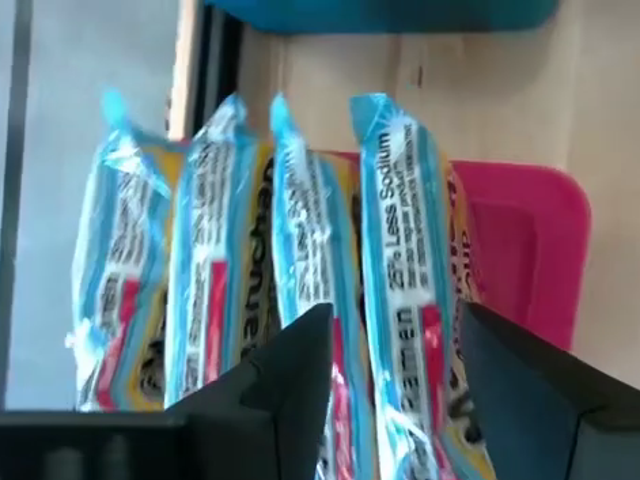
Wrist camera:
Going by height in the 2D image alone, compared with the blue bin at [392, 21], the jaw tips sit lower.
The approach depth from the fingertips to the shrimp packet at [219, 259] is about 2.7 cm.
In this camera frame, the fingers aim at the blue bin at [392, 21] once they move up.
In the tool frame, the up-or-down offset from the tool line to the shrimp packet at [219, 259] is 0.7 cm up.
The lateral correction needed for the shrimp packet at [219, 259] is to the left.
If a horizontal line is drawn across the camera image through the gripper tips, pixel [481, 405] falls below it.
